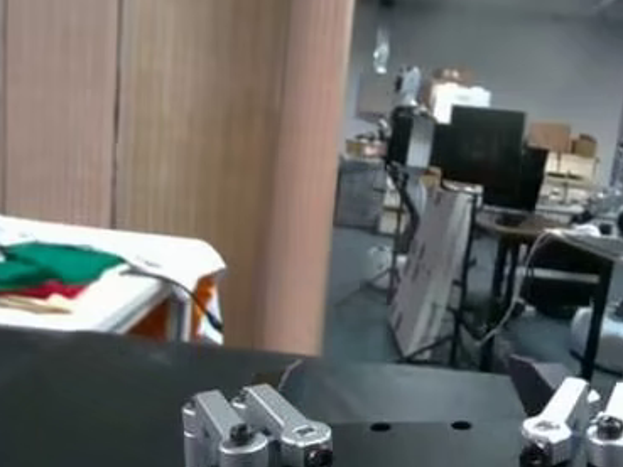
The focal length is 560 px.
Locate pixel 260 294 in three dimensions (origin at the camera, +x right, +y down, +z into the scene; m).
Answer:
(-0.176, 0.222, 2.068)

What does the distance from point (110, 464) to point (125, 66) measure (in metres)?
1.502

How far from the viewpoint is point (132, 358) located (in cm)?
62.2

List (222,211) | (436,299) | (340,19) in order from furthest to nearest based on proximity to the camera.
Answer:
(436,299) → (222,211) → (340,19)

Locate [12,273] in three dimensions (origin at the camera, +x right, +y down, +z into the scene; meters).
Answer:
(-0.377, 0.052, 0.765)

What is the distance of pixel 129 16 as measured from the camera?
170.0cm

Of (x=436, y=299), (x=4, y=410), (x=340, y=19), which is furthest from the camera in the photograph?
(x=436, y=299)

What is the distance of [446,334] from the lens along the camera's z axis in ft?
8.537

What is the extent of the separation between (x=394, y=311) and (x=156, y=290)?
2485 mm

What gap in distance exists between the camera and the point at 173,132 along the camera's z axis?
5.976ft

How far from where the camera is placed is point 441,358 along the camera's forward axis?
253.3cm

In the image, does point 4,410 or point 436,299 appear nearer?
point 4,410

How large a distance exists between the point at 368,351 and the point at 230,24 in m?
1.701

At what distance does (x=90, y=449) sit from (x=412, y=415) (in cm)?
28.0

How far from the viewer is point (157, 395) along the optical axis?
1.780 feet

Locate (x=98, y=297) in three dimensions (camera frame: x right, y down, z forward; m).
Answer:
(-0.288, 0.089, 0.810)

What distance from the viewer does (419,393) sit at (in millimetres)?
587

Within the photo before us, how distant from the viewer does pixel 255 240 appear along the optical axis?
6.650 feet

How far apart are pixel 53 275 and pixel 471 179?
1867 millimetres

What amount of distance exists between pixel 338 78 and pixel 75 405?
118.1 centimetres

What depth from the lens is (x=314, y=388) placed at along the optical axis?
1.900 feet

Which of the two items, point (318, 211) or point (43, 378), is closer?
point (43, 378)

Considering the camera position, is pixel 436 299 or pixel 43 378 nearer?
pixel 43 378
